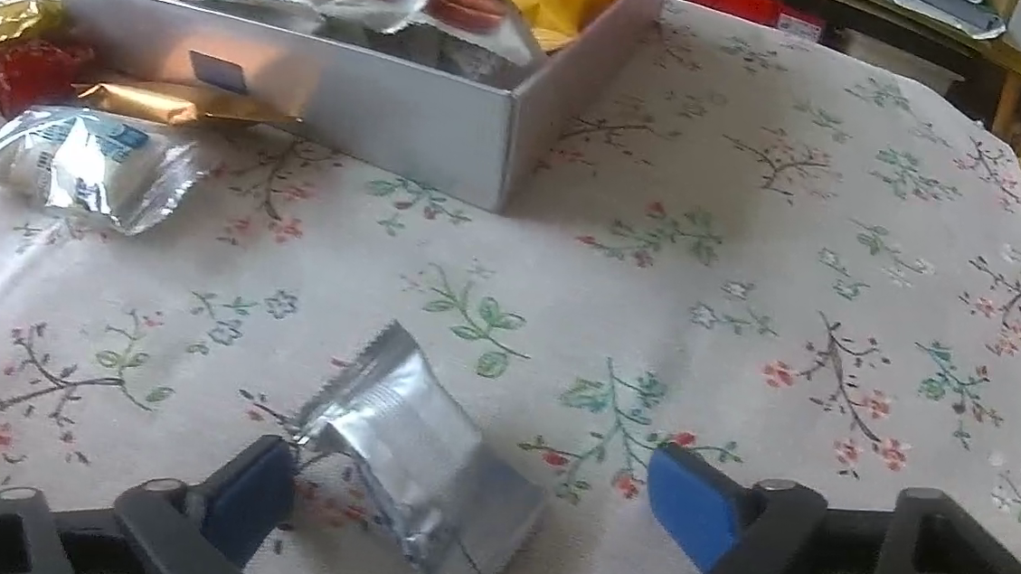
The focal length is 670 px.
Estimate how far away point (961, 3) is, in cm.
73.7
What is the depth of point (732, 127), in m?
0.28
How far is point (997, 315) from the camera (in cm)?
21.2
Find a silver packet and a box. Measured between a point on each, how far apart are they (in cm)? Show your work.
Silver packet: at (422, 466), depth ≈ 12.7 cm
Box: at (409, 105), depth ≈ 20.7 cm
Gap in the image plane ≈ 9.4 cm
Depth gap = 20.7 − 12.7 = 8.0 cm
Total distance = √(gap in the image plane² + depth gap²) = √(9.4² + 8.0²) = 12.3 cm
